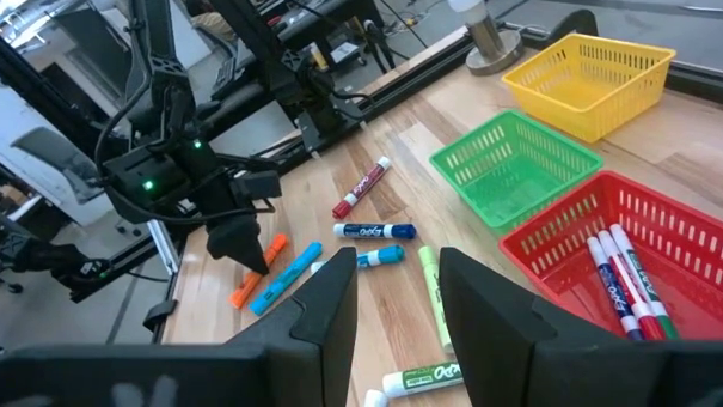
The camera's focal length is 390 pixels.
axial distance tip to the green label at (437, 375): 14.1 cm
end effector approach offset of the green basket at (512, 165): 35.1 cm
fingertip-to-red basket at (687, 245) lateral offset: right: 22.4 cm
the red basket at (687, 245) along-axis offset from the jaw tips: 15.0 cm
lateral correction for the green label at (437, 375): right
the green basket at (512, 165) sideways distance from gripper: right: 17.0 cm
